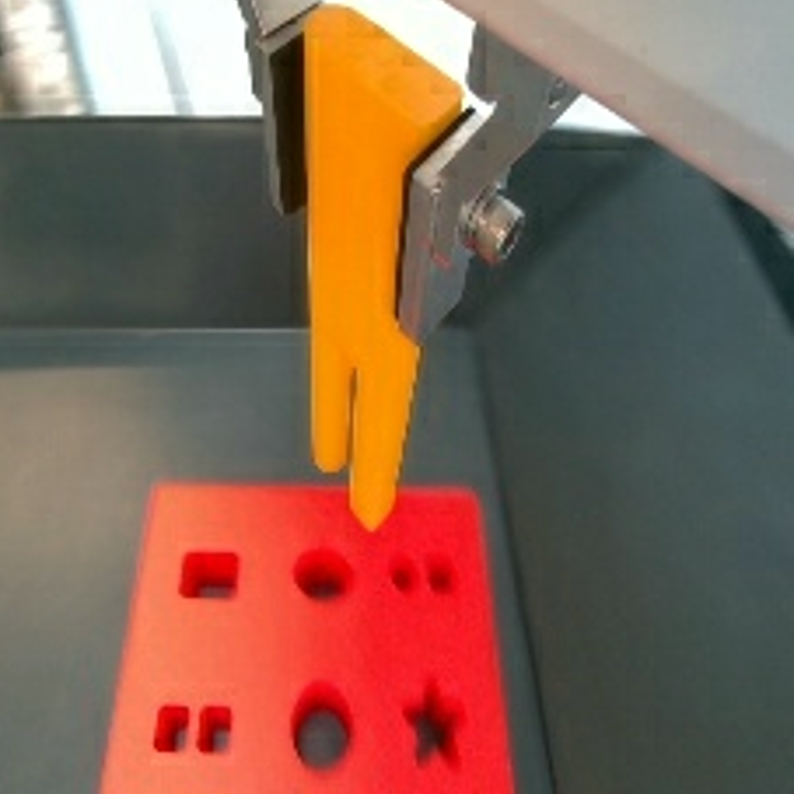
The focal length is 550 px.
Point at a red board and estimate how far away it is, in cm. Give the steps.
Pixel: (271, 631)
Edge pixels: (131, 638), (494, 638)
Span in the image = 494 - 131 = 363 px
Actual span: about 22.8 cm
Depth = focal length * actual span / span in the image = 550 * 22.8 / 363 = 34.5 cm
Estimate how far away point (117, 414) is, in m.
0.473
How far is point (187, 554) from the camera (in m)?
0.365
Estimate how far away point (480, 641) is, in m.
0.344
